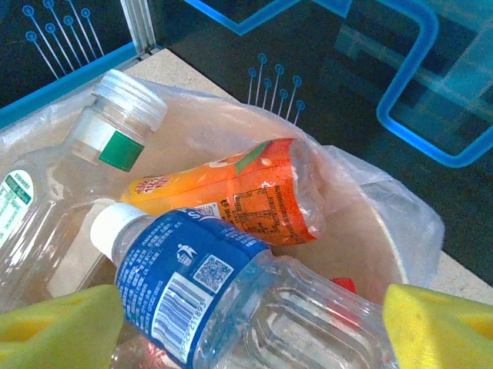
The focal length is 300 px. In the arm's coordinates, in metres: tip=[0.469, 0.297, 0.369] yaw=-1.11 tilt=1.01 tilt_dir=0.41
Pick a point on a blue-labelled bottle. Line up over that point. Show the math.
Blue-labelled bottle: pixel (192, 284)
Spot straight below the gripper: (246, 313)
Error right in the image ≈ -0.020 m
Error up in the image ≈ 0.009 m
Image right, in the arm's axes = (cos(yaw), sin(yaw)) = (cos(-1.11), sin(-1.11)) = (0.445, -0.896)
Image up, in the arm's axes = (-sin(yaw), cos(yaw)) = (0.896, 0.445)
Move = error right · image right + error up · image up = -0.020 · (0.445, -0.896) + 0.009 · (0.896, 0.445) = (-0.001, 0.022) m
Target = tip + move = (0.469, 0.297) + (-0.001, 0.022) = (0.468, 0.319) m
Distance to move = √((-0.001)² + 0.022²) = 0.022 m
Already lined up (within 0.02 m)? 0.022 ≥ 0.02, so no
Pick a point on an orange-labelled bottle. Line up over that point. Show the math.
Orange-labelled bottle: pixel (231, 197)
Spot straight below the gripper: (246, 313)
Error right in the image ≈ -0.006 m
Error up in the image ≈ 0.061 m
Image right, in the arm's axes = (cos(yaw), sin(yaw)) = (cos(-1.11), sin(-1.11)) = (0.445, -0.896)
Image up, in the arm's axes = (-sin(yaw), cos(yaw)) = (0.896, 0.445)
Move = error right · image right + error up · image up = -0.006 · (0.445, -0.896) + 0.061 · (0.896, 0.445) = (0.052, 0.033) m
Target = tip + move = (0.469, 0.297) + (0.052, 0.033) = (0.521, 0.330) m
Distance to move = √(0.052² + 0.033²) = 0.062 m
Already lined up (within 0.02 m)? 0.062 ≥ 0.02, so no
